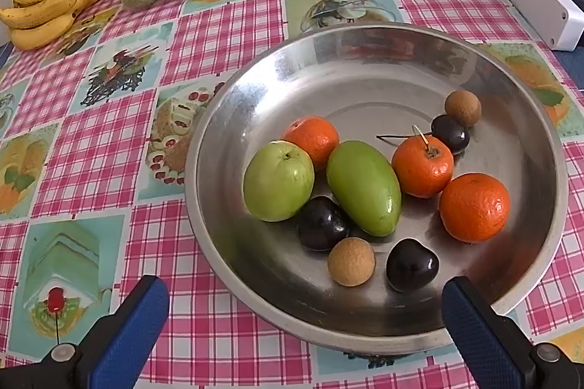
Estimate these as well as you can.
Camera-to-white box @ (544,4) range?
about 0.247 meters

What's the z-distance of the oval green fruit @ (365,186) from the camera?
about 0.178 meters

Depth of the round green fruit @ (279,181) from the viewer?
about 0.171 meters

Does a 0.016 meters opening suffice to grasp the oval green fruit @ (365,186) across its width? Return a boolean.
false

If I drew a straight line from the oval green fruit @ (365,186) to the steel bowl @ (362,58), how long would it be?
about 0.128 meters

